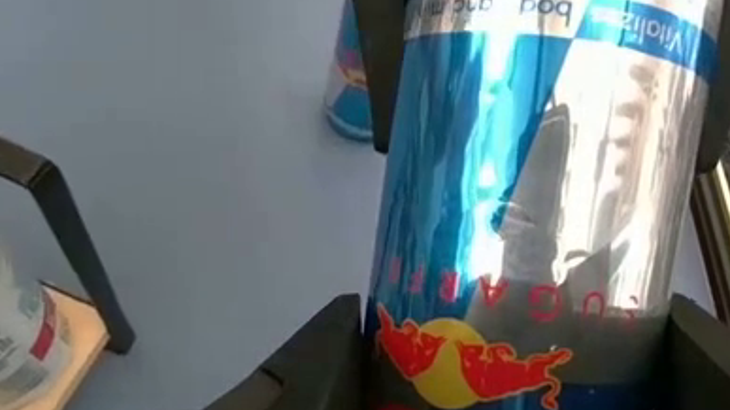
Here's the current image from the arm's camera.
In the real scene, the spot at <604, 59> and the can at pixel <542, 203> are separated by 2 cm, point to point.
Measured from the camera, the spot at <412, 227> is 9 cm away.
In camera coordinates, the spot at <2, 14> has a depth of 44 cm.
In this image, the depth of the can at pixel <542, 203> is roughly 8 cm.
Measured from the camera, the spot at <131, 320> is 35 cm away.
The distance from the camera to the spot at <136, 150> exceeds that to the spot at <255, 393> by 34 cm.
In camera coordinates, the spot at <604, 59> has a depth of 8 cm.
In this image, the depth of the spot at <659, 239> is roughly 8 cm.
